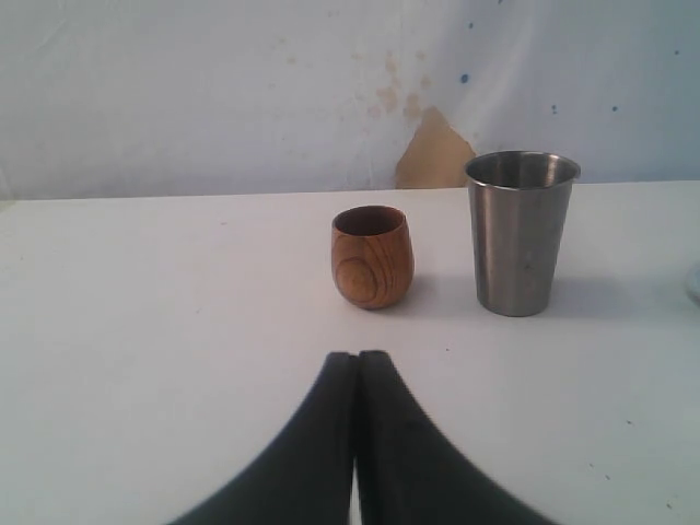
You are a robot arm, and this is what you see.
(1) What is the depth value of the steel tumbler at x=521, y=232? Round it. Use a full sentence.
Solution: The camera is separated from the steel tumbler at x=521, y=232 by 41 cm.
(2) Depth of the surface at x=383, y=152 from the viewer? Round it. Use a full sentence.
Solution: The surface at x=383, y=152 lies at roughly 77 cm from the camera.
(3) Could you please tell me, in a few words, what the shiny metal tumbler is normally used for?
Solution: Holding drinks
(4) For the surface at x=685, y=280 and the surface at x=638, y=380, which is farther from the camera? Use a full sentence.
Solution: Of the surface at x=685, y=280 and the surface at x=638, y=380, the one sitting further away is the surface at x=685, y=280.
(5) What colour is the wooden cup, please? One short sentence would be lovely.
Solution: The wooden cup is brown.
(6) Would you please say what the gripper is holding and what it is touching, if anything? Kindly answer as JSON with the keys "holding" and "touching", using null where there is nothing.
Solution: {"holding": null, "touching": null}
